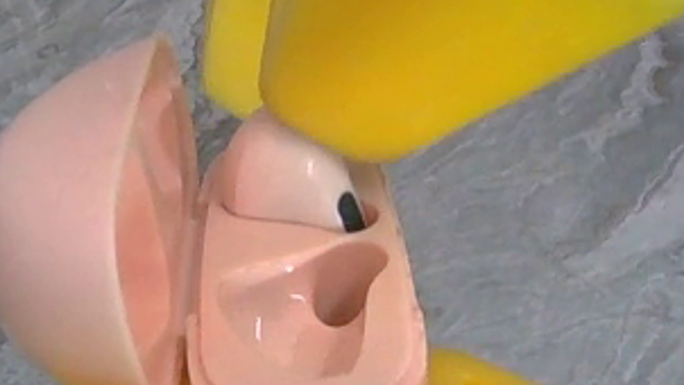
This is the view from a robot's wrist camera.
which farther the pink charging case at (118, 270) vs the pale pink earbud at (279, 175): the pale pink earbud
